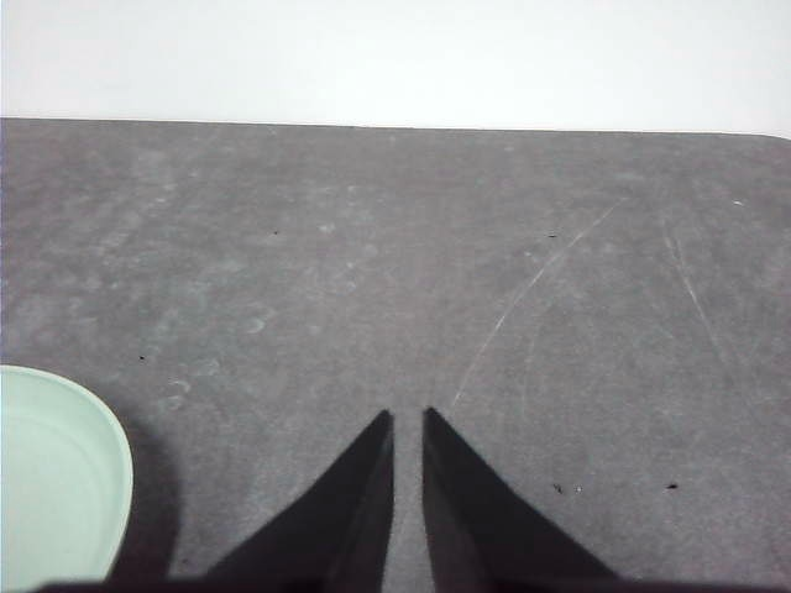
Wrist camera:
What left-right shift would put the TCP in line with the bowl at x=67, y=457? 14.9cm to the left
How far is the bowl at x=67, y=457 in front of your fingers, counting only the direction they point? 9.9cm
How far up or down in the gripper frame must the TCP shift to be aligned with the bowl at x=67, y=457? 8.4cm down
